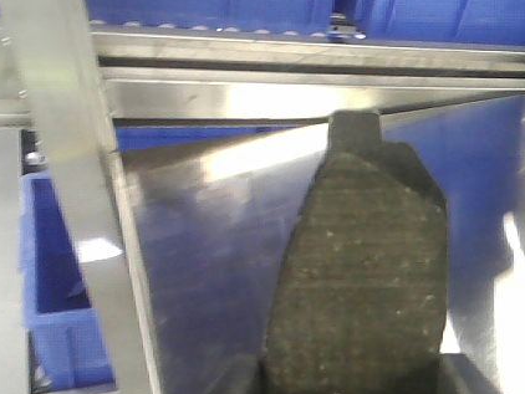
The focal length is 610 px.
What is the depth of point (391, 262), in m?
0.114
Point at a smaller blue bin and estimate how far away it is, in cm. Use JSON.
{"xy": [60, 317], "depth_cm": 80.0}
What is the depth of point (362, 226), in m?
0.115
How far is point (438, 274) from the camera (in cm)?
11.4
